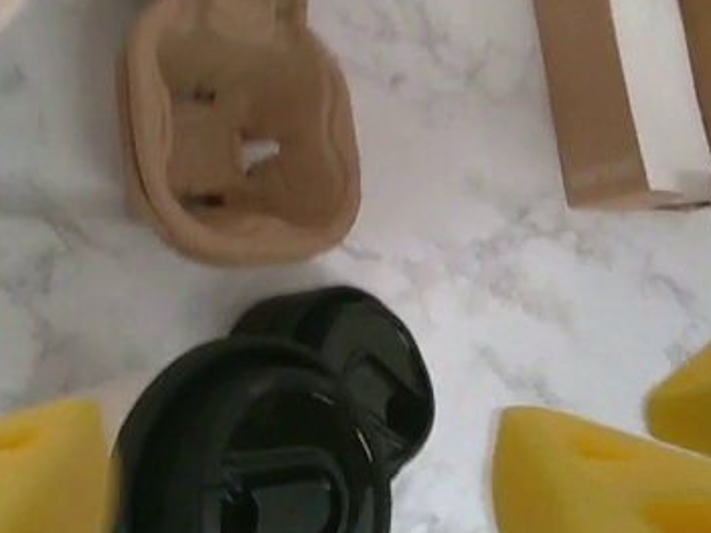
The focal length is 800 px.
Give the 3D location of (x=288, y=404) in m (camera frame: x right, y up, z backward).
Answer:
(-0.018, -0.036, -0.210)

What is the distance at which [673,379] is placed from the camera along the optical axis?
0.790 ft

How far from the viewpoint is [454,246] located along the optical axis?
1.520 ft

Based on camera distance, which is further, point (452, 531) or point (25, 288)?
point (452, 531)

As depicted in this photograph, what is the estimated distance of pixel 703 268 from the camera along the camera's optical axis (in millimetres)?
697

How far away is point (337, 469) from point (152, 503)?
0.173 ft

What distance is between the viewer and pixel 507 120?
521mm

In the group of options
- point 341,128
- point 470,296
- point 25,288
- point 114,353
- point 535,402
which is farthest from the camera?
point 535,402

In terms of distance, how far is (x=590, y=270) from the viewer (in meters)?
0.566

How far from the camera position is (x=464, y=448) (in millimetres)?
446

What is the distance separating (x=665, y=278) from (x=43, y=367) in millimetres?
505

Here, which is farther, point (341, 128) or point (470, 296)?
point (470, 296)

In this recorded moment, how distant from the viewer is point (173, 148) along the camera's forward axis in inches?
12.64

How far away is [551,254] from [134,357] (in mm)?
312

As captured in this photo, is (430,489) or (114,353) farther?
(430,489)

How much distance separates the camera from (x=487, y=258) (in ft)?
1.587

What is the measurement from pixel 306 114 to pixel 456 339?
17.5cm

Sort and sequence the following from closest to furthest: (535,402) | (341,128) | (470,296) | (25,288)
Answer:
(25,288)
(341,128)
(470,296)
(535,402)

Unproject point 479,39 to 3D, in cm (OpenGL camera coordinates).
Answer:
(8.0, 14.8, -51.2)

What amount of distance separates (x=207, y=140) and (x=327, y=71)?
5.9 cm

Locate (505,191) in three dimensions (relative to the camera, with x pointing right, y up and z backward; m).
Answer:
(0.094, 0.048, -0.507)

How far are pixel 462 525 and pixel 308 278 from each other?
0.161m

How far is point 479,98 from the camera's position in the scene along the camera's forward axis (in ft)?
1.649
